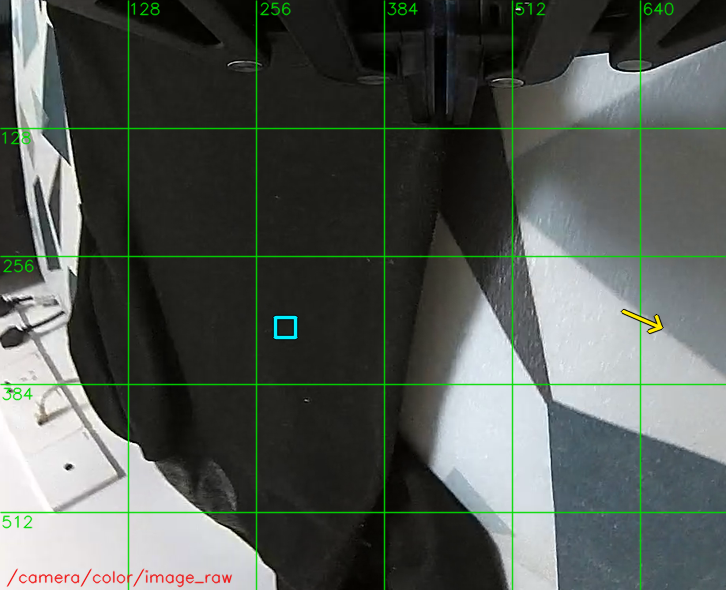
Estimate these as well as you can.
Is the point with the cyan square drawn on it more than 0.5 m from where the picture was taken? no
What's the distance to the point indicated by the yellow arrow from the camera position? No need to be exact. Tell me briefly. Around 0.17 m.
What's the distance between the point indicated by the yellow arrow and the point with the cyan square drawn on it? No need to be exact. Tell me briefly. About 0.17 m.
